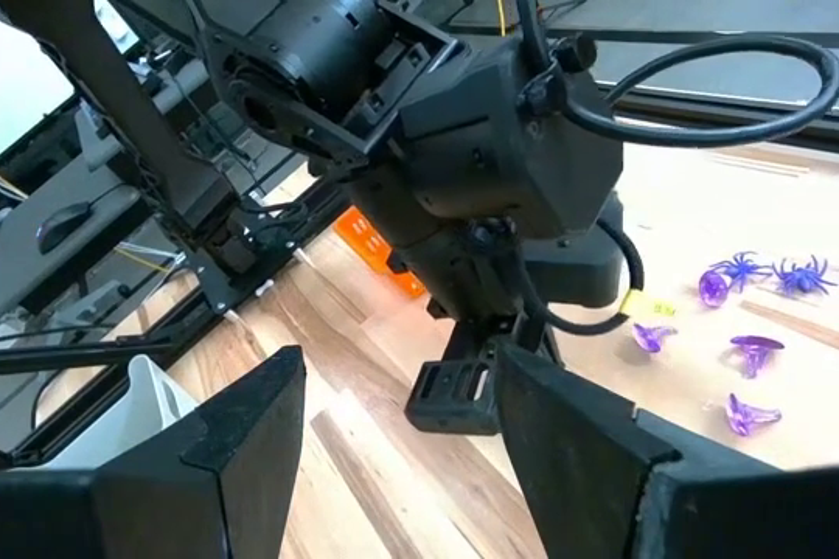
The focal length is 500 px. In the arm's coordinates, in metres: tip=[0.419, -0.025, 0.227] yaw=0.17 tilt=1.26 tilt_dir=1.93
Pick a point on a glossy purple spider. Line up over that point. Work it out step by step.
Glossy purple spider: pixel (804, 280)
Spot straight below the gripper: below the picture
Gap right in the picture ~ 0.162 m
Gap up in the picture ~ 0.156 m
Picture right, in the arm's axes = (cos(yaw), sin(yaw)) = (cos(0.17), sin(0.17)) = (0.986, 0.169)
Picture up, in the arm's axes = (-sin(yaw), cos(yaw)) = (-0.169, 0.986)
Move = gap right * picture right + gap up * picture up = 0.162 * (0.986, 0.169) + 0.156 * (-0.169, 0.986) = (0.133, 0.181) m
Target = tip + move = (0.419, -0.025) + (0.133, 0.181) = (0.552, 0.156) m
Distance to move = sqrt(0.133**2 + 0.181**2) = 0.225 m
Lined up before the move (within 0.02 m)? 0.225 >= 0.02, so no
